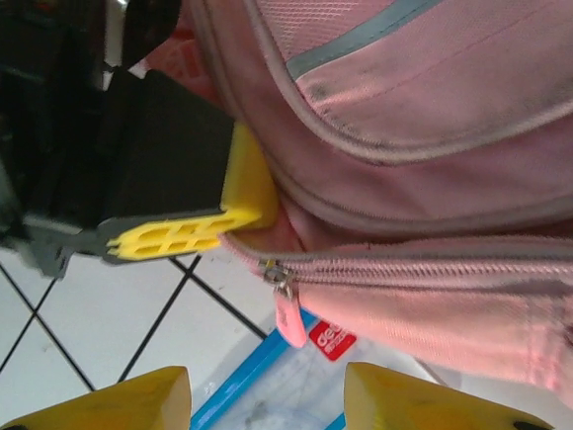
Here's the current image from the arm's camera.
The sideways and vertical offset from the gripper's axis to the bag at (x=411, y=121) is 5cm to the right and 5cm up.
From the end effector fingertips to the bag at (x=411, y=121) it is 10cm.
